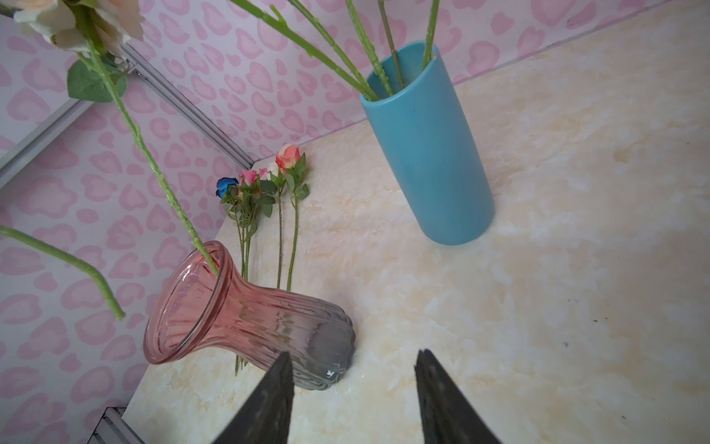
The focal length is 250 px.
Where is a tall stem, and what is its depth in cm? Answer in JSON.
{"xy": [294, 196], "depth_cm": 60.2}
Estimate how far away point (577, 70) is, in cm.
37.1
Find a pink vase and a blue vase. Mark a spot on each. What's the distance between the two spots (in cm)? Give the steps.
Pink vase: pixel (227, 313), depth ≈ 20.3 cm
Blue vase: pixel (418, 121), depth ≈ 20.2 cm
Difference in the image plane ≈ 21.4 cm
Depth difference = 20.3 − 20.2 = 0.1 cm
Straight-line distance = √(difference in the image plane² + depth difference²) = √(21.4² + 0.1²) = 21.4 cm
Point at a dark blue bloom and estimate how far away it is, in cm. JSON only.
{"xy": [225, 182], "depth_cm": 69.8}
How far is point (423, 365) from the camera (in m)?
0.09
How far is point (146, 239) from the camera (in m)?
0.68
